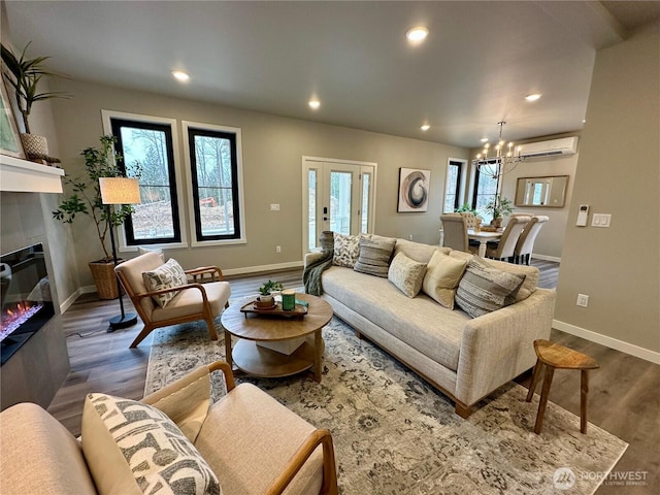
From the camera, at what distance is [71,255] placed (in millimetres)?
3465

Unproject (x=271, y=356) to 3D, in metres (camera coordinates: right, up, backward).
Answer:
(-0.44, -0.83, -2.07)

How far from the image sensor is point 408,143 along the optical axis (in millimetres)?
6238

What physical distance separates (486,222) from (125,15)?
774 centimetres

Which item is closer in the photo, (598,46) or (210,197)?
(598,46)

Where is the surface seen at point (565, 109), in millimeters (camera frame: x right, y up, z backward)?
(3557, 2078, -4109)

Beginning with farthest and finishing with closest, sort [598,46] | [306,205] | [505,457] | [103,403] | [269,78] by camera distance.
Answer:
1. [306,205]
2. [269,78]
3. [598,46]
4. [505,457]
5. [103,403]

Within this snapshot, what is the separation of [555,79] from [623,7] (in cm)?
122

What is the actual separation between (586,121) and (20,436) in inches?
155

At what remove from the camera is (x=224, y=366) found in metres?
1.20

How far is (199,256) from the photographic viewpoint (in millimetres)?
4309

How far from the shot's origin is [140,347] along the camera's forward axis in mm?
2447

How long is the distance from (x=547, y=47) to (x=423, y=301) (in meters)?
2.57

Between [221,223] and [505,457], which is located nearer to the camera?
[505,457]

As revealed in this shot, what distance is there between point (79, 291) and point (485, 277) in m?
4.72

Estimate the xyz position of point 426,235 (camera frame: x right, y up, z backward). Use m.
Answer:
(2.52, 0.31, -7.11)

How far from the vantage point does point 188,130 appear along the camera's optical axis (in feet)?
13.0

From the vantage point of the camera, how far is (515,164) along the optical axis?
20.7 feet

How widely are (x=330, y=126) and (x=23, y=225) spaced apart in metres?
4.48

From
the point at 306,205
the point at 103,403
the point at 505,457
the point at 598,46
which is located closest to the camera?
the point at 103,403

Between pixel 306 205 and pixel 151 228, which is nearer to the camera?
pixel 151 228

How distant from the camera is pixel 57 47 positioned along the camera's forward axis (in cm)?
254

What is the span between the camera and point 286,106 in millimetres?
4121
